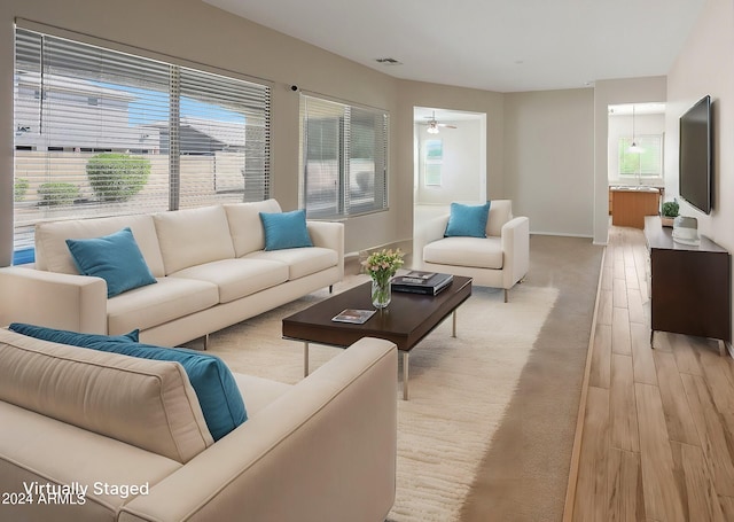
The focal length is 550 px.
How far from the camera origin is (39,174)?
3684 millimetres

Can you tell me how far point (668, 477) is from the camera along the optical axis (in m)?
2.13

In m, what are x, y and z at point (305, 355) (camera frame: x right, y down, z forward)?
(-0.34, 0.52, 3.03)

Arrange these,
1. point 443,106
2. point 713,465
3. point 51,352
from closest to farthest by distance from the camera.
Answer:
point 51,352 < point 713,465 < point 443,106

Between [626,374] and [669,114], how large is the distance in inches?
242

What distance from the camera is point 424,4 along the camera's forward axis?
16.1ft

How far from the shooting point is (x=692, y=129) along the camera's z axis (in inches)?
190

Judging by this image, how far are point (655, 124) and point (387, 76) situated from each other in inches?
323

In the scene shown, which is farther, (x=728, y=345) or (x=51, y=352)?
(x=728, y=345)

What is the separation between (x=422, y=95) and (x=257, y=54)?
13.0 ft

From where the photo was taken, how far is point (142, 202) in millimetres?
4488

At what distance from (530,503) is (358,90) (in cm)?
639

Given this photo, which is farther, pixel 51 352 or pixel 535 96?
pixel 535 96

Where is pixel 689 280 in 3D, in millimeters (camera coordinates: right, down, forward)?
(2163, 131, 3652)

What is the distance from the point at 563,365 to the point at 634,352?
24.4 inches

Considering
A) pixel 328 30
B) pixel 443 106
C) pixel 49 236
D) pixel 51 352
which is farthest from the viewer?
pixel 443 106

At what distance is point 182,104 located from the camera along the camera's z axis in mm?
4762

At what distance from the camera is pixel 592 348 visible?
3742 mm

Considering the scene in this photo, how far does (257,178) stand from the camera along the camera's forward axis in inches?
228

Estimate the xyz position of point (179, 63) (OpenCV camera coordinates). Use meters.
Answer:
(-1.59, -1.67, 4.62)

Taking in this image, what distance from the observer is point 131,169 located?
14.3 ft

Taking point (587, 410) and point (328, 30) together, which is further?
point (328, 30)

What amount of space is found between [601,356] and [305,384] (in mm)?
2802
